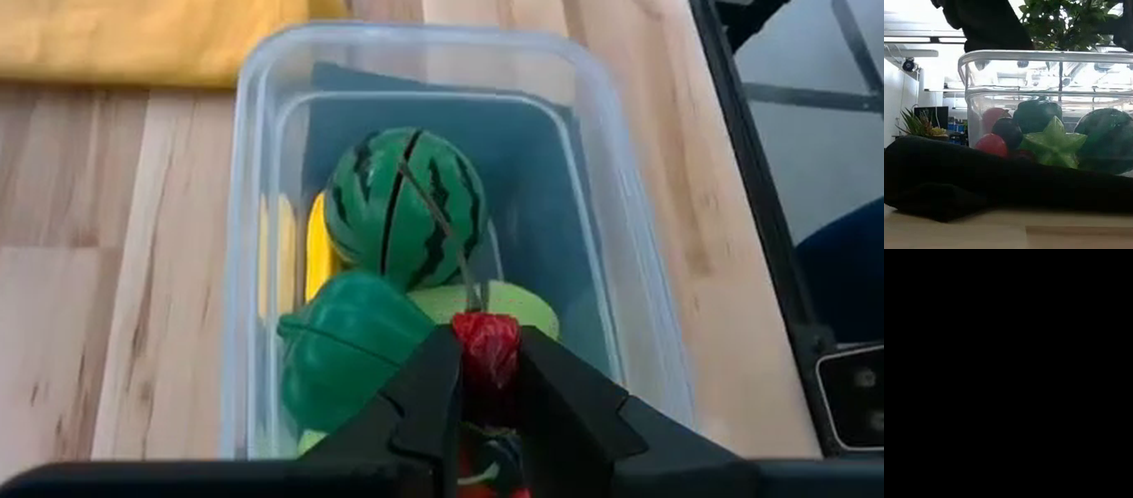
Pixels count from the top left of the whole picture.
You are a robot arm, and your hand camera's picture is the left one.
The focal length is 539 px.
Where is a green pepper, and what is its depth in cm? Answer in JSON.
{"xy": [348, 352], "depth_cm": 14.1}
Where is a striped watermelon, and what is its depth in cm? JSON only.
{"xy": [404, 206], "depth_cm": 18.1}
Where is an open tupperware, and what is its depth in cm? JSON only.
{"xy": [609, 206], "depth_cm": 17.7}
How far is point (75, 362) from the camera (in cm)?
20.1
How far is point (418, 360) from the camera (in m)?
0.088
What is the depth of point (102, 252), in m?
0.217
